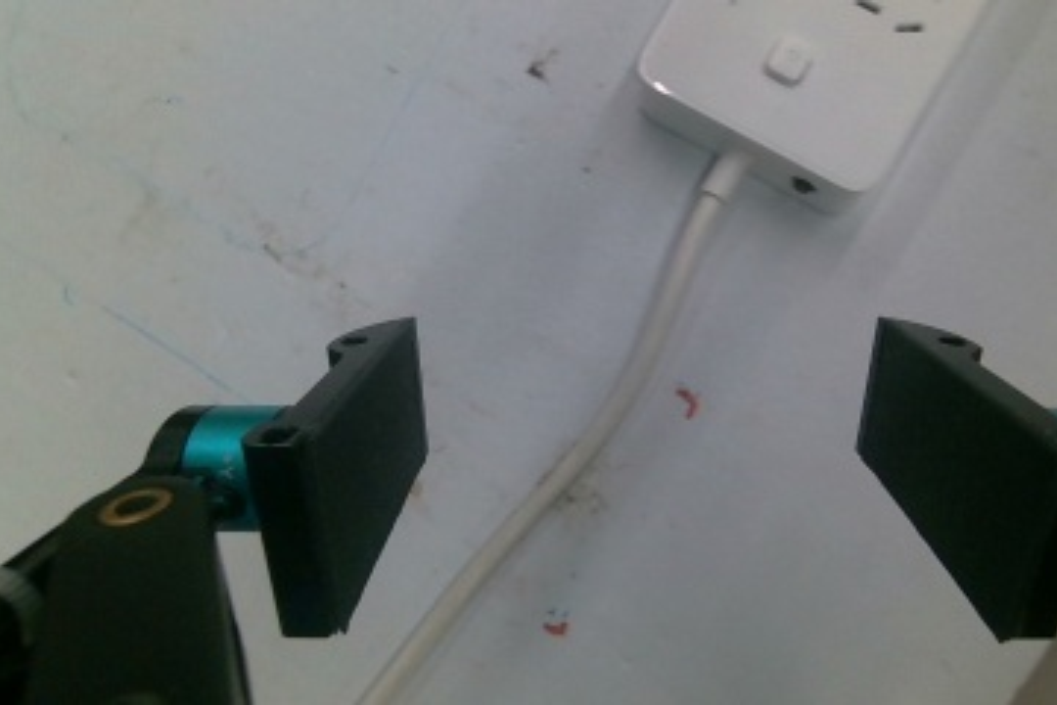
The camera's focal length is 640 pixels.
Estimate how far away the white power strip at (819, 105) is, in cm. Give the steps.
True size: about 8.7 cm
Opposite edges: (644, 105), (923, 105)
Size in pixels = 923 - 644 = 279 px
Depth = focal length * true size / size in pixels = 640 * 8.7 / 279 = 20.0 cm
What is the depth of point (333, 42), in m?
0.25
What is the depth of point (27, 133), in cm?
26.8
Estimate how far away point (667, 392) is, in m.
0.23
